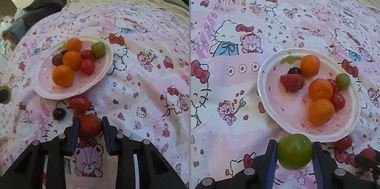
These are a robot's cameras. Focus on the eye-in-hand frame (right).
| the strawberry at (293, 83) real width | 1.6 inches |
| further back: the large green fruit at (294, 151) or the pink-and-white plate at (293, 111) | the pink-and-white plate |
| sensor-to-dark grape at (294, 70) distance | 10.2 inches |
